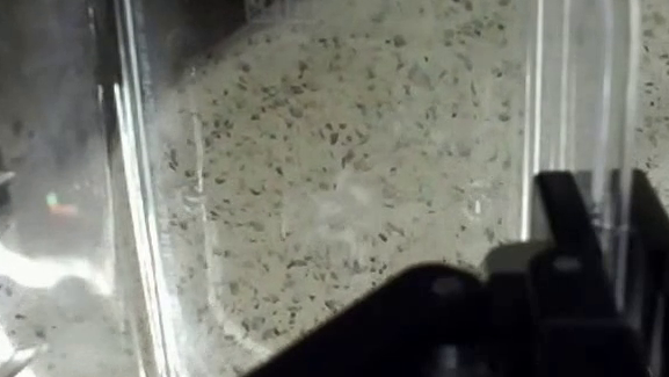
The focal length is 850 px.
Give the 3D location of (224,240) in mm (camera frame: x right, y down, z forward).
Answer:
(-41, 20, 332)

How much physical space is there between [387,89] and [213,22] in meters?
0.07

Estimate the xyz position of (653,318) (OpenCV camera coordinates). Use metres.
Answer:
(0.053, 0.022, 0.136)

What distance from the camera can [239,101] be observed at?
31.4 centimetres

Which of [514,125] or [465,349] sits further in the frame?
[514,125]

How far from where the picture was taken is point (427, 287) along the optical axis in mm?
119

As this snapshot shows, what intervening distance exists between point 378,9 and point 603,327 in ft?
0.69

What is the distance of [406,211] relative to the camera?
0.32m

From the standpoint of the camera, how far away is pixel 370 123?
0.31 metres

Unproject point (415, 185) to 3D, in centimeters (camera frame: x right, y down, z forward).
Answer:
(3.1, -0.1, 31.6)

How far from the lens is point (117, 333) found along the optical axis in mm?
344

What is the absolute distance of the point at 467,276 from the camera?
12.4 cm

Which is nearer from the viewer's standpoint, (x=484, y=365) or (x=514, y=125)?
(x=484, y=365)

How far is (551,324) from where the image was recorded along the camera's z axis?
104 mm

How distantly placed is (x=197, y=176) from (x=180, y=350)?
0.07 metres

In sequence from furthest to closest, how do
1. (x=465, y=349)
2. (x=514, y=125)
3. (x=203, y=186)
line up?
(x=203, y=186)
(x=514, y=125)
(x=465, y=349)

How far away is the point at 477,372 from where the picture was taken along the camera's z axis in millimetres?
121

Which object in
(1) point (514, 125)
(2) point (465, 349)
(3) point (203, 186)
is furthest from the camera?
(3) point (203, 186)

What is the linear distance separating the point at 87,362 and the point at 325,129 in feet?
0.43

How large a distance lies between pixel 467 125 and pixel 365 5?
0.186 feet

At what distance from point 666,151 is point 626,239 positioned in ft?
0.54

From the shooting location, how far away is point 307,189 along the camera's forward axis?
32.1 cm
